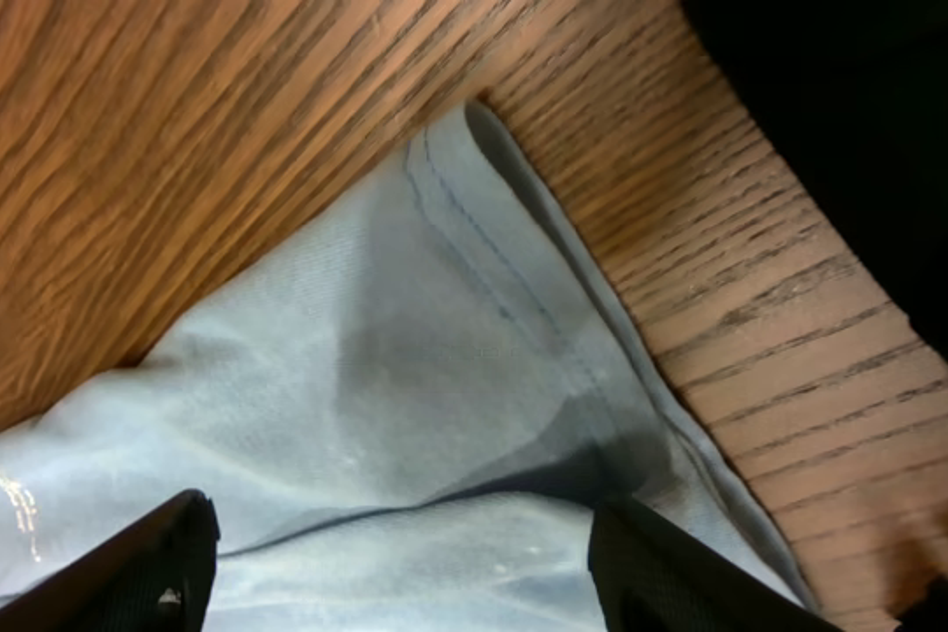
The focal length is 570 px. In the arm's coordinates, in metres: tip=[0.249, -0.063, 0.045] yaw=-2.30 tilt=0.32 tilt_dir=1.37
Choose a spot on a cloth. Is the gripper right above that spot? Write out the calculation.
Cloth: pixel (404, 397)
Going straight down, the gripper lands at: (462, 346)
Error right in the image: about -0.014 m
Error up in the image: about -0.018 m
Image right, in the arm's axes = (cos(yaw), sin(yaw)) = (cos(-2.30), sin(-2.30)) = (-0.666, -0.746)
Image up, in the arm's axes = (-sin(yaw), cos(yaw)) = (0.746, -0.666)
Move = error right * image right + error up * image up = -0.014 * (-0.666, -0.746) + (-0.018) * (0.746, -0.666) = (-0.004, 0.022) m
New position = tip + move = (0.249, -0.063) + (-0.004, 0.022) = (0.245, -0.041) m
Length of the move = sqrt((-0.004)^2 + 0.022^2) = 0.022 m
Lined up (within 0.02 m)? 0.022 >= 0.02, so no
